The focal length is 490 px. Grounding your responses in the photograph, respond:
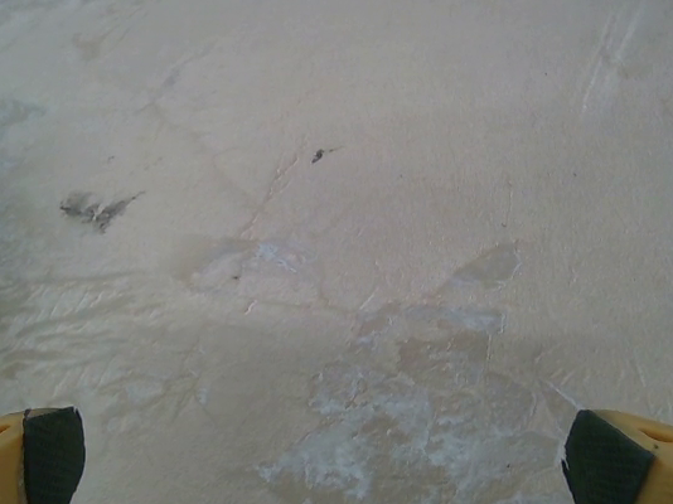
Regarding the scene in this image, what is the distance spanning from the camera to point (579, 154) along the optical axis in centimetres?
21.1

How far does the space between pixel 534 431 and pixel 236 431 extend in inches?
3.49

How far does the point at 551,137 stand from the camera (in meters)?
0.22

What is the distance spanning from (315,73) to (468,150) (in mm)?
93

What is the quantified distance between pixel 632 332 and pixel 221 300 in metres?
0.14

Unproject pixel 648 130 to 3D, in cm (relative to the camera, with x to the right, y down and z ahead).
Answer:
(13.7, -5.3, 21.8)

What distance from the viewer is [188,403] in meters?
0.15

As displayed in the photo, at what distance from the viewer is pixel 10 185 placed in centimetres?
21.8

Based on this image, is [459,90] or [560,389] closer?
[560,389]

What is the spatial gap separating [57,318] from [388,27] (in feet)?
0.74

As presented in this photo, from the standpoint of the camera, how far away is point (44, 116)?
0.25 metres

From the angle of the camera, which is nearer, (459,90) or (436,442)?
(436,442)

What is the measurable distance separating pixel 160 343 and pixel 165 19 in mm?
223

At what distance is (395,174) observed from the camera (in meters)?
0.21

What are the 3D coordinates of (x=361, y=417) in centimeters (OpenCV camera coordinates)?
(0.7, 5.0, 14.9)

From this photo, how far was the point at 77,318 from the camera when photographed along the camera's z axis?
175 mm

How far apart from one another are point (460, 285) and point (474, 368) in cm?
3.1

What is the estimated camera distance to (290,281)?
180mm

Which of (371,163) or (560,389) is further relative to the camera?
(371,163)

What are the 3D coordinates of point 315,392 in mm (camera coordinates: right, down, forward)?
(-7, 44, 154)

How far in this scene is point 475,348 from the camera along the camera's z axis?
0.16 metres
